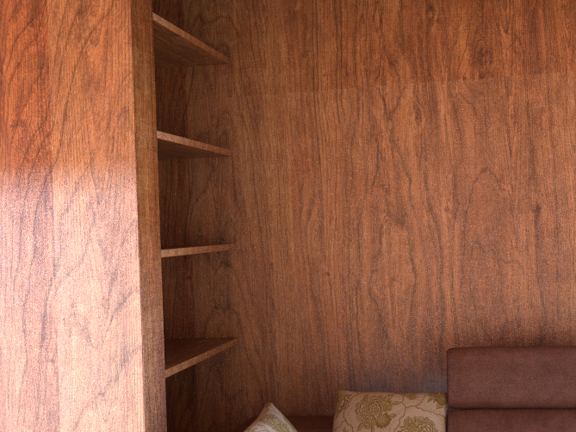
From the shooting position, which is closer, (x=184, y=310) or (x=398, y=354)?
(x=398, y=354)

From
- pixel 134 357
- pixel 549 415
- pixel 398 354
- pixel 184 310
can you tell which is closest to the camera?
pixel 134 357

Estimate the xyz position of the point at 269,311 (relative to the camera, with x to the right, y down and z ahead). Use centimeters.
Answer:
(-7, 38, 308)

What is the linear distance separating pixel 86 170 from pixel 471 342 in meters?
1.53

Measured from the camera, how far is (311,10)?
3.05 metres

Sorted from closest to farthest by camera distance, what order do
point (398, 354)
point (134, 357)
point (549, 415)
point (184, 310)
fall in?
point (134, 357)
point (549, 415)
point (398, 354)
point (184, 310)

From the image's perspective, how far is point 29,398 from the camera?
94.9 inches

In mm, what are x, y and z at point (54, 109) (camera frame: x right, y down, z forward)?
(-705, -324, 2393)

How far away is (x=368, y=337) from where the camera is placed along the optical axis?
2975 mm

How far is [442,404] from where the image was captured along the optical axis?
2660 millimetres

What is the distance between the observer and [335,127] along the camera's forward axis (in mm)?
3015

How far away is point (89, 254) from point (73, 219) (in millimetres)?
118

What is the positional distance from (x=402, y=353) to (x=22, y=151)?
5.04 feet

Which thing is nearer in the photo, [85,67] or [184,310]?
[85,67]

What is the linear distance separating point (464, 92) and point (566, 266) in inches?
30.0

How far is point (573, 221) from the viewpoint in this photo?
277 centimetres

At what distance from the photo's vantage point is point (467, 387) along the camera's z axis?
2.63 metres

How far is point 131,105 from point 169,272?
1040mm

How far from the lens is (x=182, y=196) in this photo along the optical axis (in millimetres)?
3189

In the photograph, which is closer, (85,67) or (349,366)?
(85,67)

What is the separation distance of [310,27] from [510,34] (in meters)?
0.79

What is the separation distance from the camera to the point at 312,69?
9.98 feet

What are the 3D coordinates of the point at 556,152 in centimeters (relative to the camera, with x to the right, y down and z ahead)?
(101, -24, 279)
